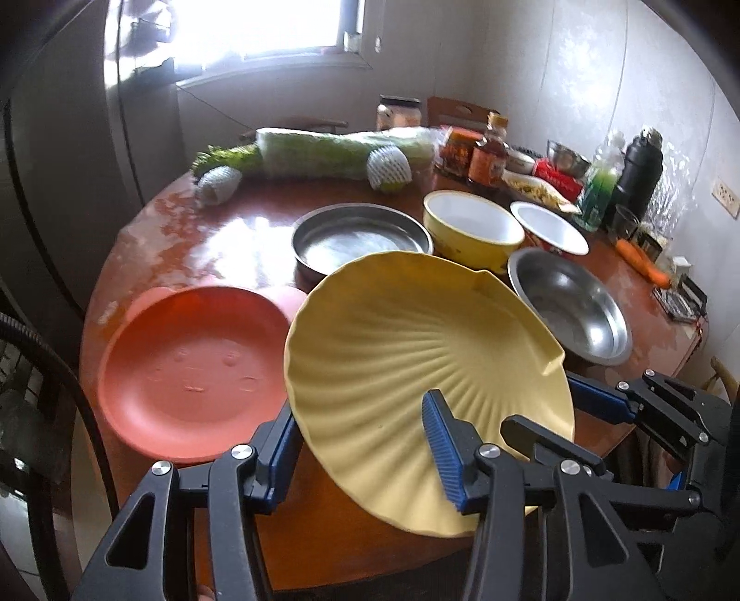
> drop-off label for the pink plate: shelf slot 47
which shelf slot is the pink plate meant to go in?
slot 47
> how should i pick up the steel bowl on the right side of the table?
grip it by the rim and keep it level as you lift.
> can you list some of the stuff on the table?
plates, metal bowls, wrapped vegetables, bottles, a black flask
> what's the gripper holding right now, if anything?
it's holding a yellow plate with a ridged, shell-like shape.
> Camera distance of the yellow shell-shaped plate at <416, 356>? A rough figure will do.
149 millimeters.
